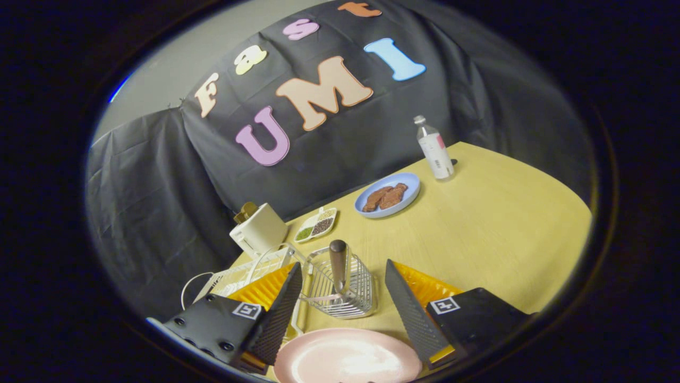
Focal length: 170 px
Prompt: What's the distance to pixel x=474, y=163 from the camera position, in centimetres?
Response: Roughly 37.8 centimetres.

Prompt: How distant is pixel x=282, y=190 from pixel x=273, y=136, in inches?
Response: Roughly 13.1 inches.

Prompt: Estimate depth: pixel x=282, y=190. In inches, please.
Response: Roughly 35.8 inches.

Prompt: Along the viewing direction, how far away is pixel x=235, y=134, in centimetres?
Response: Roughly 78.0 centimetres.

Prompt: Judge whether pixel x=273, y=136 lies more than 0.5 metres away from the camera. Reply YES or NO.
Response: YES.

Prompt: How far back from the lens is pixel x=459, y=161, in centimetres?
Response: Roughly 43.2 centimetres.

